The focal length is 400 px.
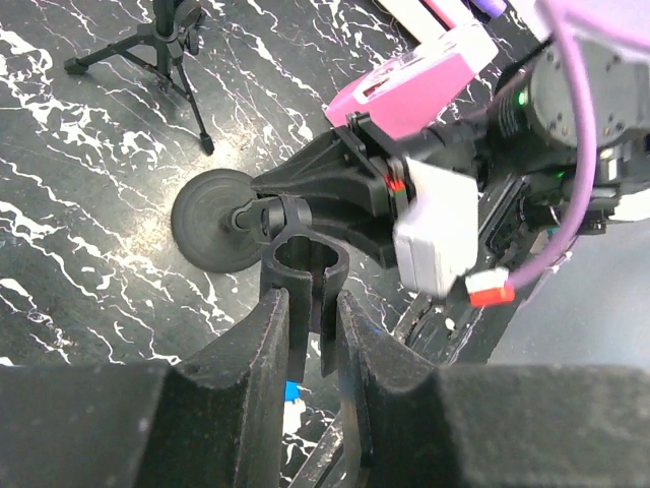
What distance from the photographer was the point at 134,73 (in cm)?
42.6

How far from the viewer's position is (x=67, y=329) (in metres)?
0.390

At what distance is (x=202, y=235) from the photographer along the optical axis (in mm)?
438

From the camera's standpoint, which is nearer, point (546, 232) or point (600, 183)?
point (600, 183)

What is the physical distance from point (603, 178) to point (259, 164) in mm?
337

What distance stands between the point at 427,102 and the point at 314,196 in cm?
18.0

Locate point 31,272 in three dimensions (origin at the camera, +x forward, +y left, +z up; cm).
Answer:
(38.2, 27.7, -2.5)

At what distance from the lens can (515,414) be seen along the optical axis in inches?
1.25

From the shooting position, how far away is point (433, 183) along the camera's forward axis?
8.44 inches

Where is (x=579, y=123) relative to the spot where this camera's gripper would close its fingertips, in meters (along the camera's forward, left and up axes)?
(0.045, -0.131, 0.079)

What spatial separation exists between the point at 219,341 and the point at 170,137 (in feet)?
1.307

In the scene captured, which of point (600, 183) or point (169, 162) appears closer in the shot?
point (600, 183)

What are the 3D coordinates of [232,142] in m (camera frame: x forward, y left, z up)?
(0.460, 0.099, 0.121)

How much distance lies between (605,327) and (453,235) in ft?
2.186

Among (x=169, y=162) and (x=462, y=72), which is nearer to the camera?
(x=462, y=72)

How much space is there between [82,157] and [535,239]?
24.70 inches

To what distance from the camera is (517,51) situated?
63.7 cm

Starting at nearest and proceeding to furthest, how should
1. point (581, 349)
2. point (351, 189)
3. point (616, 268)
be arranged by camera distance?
1. point (351, 189)
2. point (581, 349)
3. point (616, 268)

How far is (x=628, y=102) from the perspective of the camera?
0.204 meters

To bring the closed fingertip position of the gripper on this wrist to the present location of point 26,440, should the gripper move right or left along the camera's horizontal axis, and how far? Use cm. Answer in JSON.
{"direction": "left", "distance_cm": 2.1}

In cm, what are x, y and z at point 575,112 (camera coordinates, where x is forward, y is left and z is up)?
(19.6, -12.9, 6.7)

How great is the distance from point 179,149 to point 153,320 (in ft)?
0.614

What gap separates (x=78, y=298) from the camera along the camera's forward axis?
0.395 metres

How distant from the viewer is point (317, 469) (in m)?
0.478

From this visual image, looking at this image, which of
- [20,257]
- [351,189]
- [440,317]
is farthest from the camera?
[440,317]

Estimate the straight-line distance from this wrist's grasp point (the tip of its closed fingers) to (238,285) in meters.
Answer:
0.318

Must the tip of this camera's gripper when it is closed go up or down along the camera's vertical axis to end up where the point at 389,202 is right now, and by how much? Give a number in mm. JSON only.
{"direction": "up", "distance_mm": 45}
